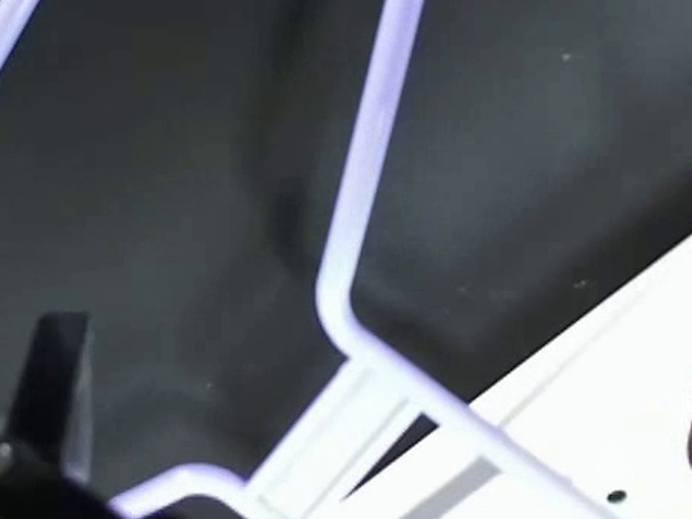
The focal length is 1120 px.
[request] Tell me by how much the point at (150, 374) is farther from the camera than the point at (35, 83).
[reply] 37 mm, approximately.
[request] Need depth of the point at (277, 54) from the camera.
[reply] The camera is 244 mm from the point at (277, 54).
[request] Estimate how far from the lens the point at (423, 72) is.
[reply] The camera is 249 mm from the point at (423, 72).
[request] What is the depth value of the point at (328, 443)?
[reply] That's 250 mm.
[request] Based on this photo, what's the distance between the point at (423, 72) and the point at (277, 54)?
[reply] About 32 mm apart.
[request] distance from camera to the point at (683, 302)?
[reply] Its depth is about 257 mm.
